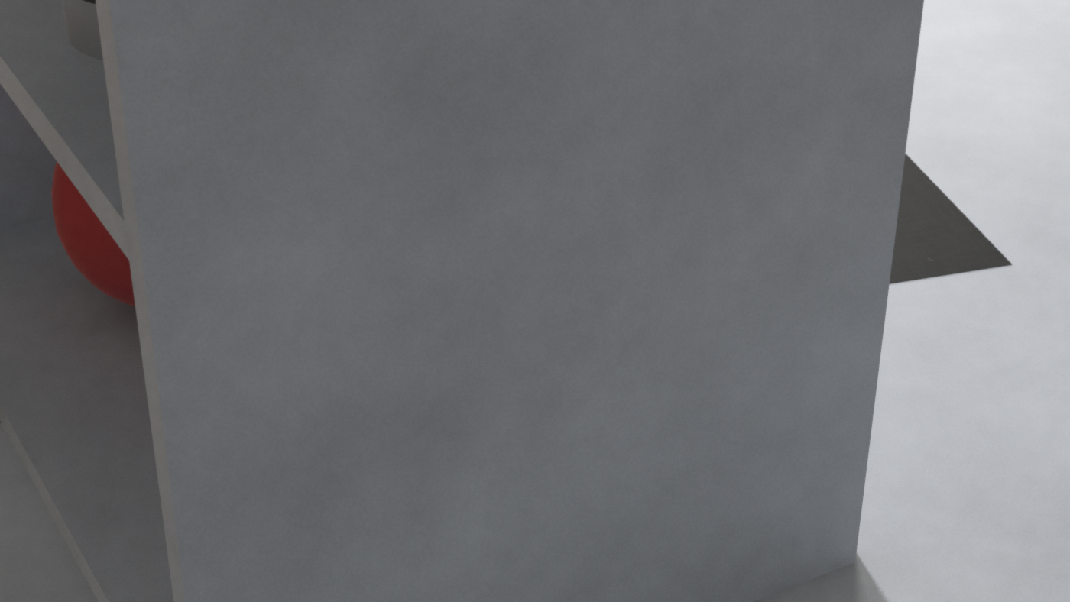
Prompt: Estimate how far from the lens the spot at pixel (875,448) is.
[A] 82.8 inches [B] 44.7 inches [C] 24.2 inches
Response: C

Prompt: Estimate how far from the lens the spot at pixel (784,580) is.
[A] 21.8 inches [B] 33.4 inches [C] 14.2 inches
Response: A

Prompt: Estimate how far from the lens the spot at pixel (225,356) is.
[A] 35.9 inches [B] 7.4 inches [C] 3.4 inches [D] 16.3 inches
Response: D

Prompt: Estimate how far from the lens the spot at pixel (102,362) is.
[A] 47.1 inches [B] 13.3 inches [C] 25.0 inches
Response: C

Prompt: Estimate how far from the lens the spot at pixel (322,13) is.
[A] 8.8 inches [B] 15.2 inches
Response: B

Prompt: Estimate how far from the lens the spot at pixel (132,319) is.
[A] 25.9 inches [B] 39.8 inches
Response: A

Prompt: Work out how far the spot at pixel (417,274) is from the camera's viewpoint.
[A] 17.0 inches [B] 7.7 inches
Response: A

